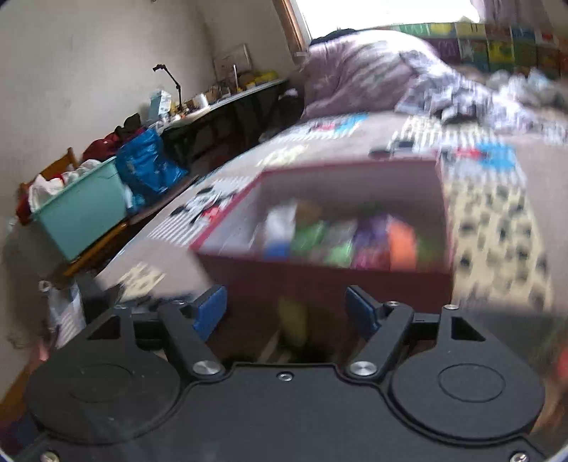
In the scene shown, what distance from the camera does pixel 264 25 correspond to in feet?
4.801

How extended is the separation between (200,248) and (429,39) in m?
1.571

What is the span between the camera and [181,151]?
1.393 meters

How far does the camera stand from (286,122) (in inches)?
60.62

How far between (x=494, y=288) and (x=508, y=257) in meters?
0.058

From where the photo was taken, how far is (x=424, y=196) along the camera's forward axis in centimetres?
31.8

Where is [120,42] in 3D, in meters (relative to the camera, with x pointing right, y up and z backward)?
(-1.098, 1.247, -1.163)

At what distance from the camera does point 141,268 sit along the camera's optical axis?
0.437m

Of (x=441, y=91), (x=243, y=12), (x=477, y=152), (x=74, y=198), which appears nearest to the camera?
(x=477, y=152)

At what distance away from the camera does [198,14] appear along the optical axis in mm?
1575

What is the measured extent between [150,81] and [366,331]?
1.959m

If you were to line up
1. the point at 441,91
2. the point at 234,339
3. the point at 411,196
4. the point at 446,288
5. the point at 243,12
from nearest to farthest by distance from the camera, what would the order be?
the point at 446,288 < the point at 234,339 < the point at 411,196 < the point at 441,91 < the point at 243,12

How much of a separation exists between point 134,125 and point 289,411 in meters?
1.376

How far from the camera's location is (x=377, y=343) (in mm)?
67

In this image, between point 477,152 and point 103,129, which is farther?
point 103,129

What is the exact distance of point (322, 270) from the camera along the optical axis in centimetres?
21.1

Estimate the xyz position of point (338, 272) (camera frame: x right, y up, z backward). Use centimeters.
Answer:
(4.2, -3.3, -20.5)

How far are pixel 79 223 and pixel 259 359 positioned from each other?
111.6 cm

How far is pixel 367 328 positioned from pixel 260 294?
0.188 metres

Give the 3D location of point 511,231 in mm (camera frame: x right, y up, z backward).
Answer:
(313, -3, -267)

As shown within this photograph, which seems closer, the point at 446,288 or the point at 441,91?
the point at 446,288

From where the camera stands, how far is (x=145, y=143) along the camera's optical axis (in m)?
1.100

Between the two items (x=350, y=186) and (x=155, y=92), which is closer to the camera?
(x=350, y=186)
